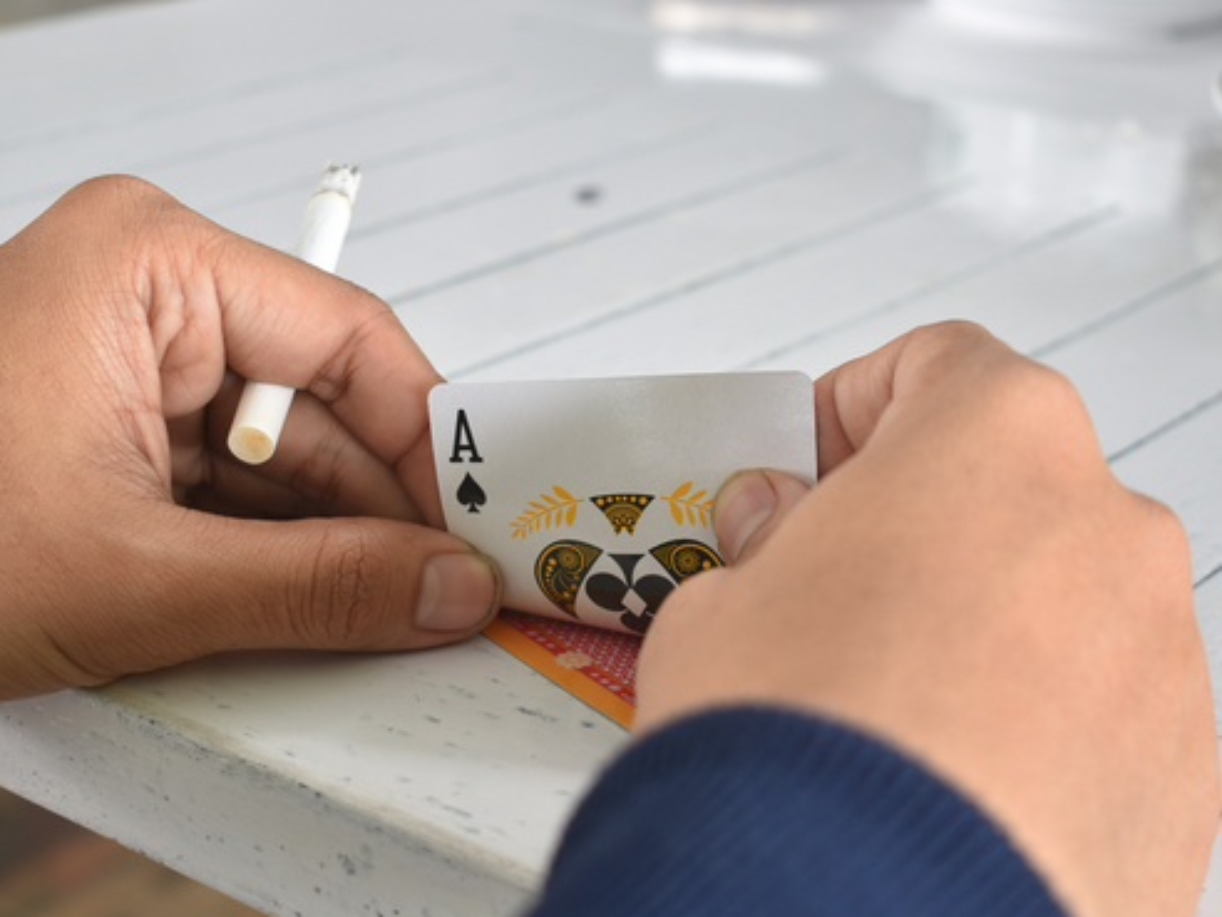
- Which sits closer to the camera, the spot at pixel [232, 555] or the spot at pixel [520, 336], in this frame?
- the spot at pixel [232, 555]
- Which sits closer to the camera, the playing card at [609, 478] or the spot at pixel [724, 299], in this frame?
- the playing card at [609, 478]
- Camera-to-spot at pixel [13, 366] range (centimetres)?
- about 36.3 cm
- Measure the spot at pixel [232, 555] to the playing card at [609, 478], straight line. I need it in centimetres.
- about 6.4 cm
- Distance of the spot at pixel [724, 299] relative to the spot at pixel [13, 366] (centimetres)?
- about 19.3 cm
